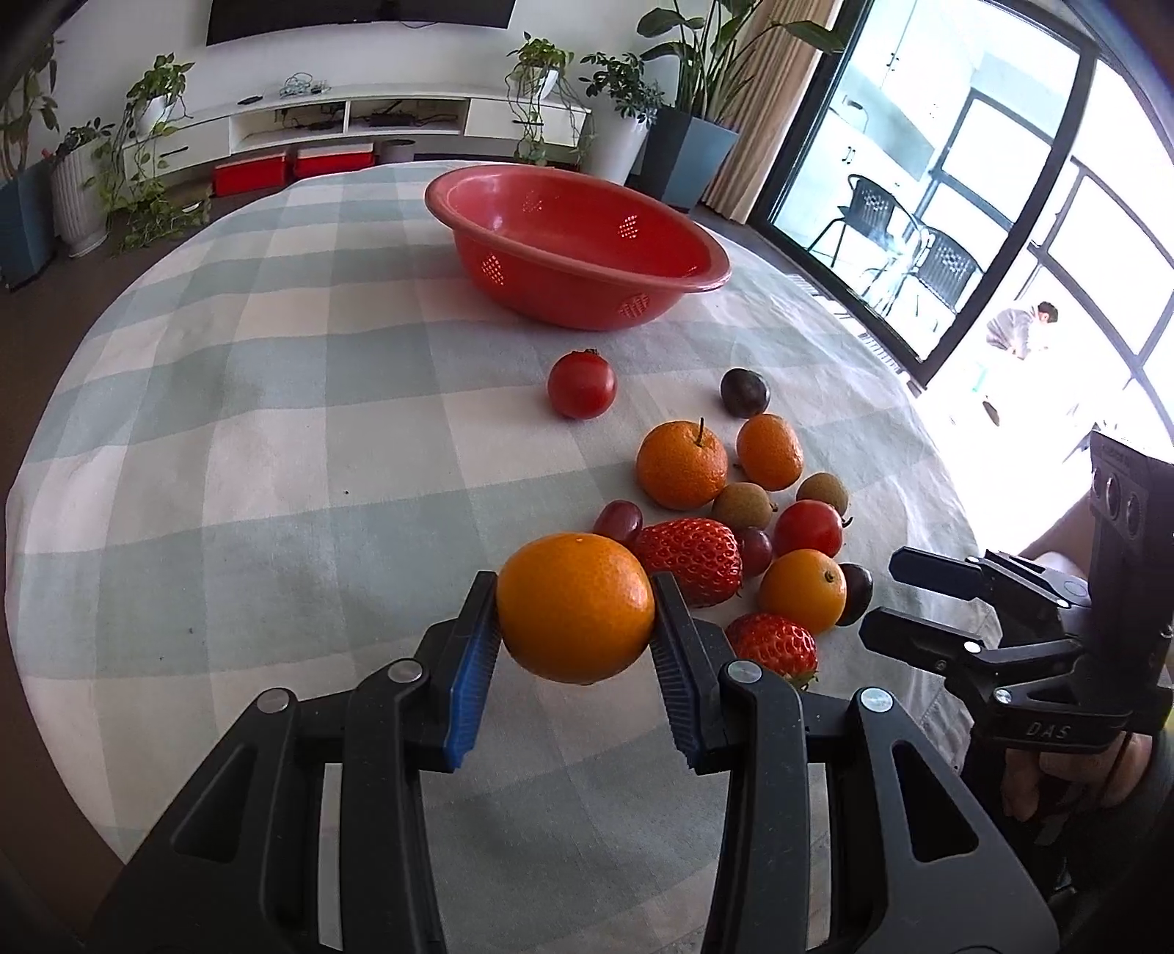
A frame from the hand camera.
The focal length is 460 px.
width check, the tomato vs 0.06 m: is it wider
nope
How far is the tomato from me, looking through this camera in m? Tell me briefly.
Somewhere near 0.201 m.
